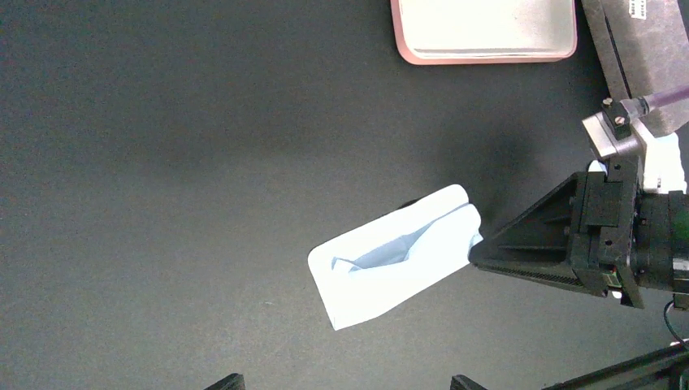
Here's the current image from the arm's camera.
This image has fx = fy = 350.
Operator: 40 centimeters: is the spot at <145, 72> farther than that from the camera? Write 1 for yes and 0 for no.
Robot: 0
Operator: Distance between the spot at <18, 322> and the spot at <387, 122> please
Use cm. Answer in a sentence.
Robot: The actual distance between the spot at <18, 322> and the spot at <387, 122> is close to 25 centimeters.
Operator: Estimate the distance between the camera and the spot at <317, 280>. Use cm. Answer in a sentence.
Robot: In camera coordinates, the spot at <317, 280> has a depth of 24 centimeters.
